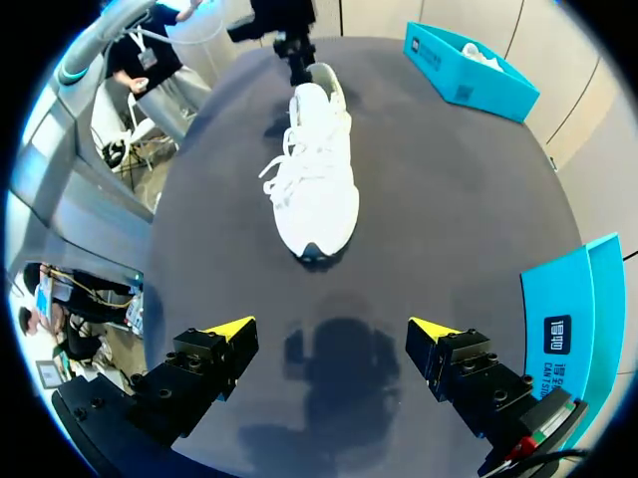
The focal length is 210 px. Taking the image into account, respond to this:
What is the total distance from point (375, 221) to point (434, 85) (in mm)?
453

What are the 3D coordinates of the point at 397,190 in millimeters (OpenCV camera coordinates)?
(93, -79, 287)

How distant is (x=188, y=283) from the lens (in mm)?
259

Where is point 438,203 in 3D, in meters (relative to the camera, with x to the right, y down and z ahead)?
(0.155, -0.061, 0.277)

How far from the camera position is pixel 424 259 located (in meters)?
0.253

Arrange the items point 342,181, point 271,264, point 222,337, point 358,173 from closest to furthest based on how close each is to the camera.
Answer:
point 222,337 < point 342,181 < point 271,264 < point 358,173

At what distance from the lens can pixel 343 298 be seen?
245 mm

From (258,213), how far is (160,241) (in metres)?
0.206

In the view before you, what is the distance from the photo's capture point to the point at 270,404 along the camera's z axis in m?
0.204

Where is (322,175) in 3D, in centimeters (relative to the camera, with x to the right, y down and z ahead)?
(-1.1, -7.3, 21.1)

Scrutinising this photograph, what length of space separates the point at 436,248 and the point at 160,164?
2.280 metres

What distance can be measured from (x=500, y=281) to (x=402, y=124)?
31.9cm

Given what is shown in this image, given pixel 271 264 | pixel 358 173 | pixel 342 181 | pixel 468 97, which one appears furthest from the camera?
pixel 468 97

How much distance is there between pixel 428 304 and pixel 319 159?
214 mm

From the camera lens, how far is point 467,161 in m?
0.301

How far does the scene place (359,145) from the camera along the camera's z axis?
0.317 m

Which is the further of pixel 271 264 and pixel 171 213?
pixel 171 213

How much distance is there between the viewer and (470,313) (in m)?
0.225

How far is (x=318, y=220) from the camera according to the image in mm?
209

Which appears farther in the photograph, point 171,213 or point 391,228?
point 171,213

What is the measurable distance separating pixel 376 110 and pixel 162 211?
1.527 feet

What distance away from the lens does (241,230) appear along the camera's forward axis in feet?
0.919

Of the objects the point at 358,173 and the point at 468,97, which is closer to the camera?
the point at 358,173
